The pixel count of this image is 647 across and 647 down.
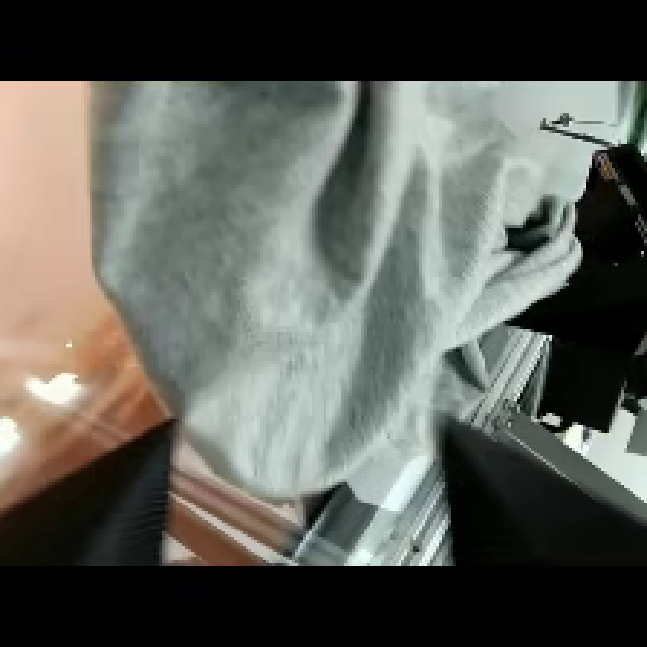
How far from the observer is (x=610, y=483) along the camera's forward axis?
526mm

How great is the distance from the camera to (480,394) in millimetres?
563

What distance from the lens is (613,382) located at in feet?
2.15

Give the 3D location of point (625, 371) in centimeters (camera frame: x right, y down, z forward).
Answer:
(30.1, 3.5, 64.5)

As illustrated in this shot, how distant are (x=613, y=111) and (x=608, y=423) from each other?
0.30 meters

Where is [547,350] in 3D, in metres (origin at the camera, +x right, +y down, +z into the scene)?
(0.232, 0.016, 0.655)

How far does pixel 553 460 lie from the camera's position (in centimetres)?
53.3

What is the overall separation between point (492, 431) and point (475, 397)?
3.5cm

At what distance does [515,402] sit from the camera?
581 millimetres

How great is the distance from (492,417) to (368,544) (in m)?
0.19

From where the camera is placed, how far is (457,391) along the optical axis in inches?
19.80

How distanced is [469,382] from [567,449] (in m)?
0.10

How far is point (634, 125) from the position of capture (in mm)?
783

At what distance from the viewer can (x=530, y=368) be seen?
618 mm

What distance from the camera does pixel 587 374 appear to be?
670 mm

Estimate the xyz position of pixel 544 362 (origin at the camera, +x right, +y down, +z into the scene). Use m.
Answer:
(0.232, 0.027, 0.664)
